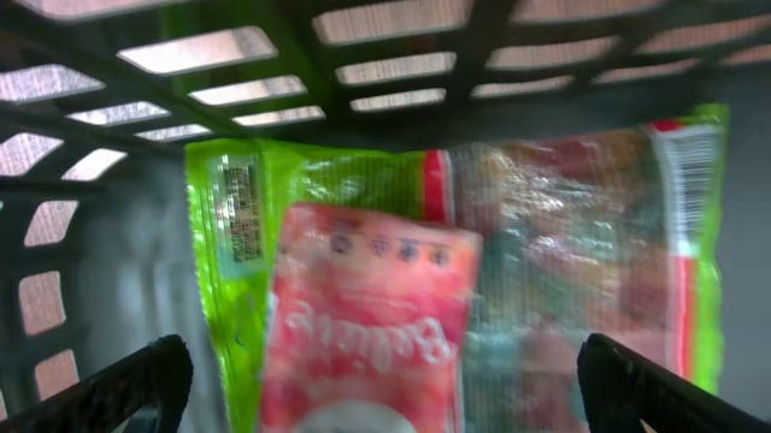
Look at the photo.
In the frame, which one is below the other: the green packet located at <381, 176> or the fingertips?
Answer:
the fingertips
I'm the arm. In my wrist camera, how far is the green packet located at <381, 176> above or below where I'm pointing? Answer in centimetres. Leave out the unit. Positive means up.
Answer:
3.0
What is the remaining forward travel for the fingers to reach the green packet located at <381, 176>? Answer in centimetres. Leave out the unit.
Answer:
4.3
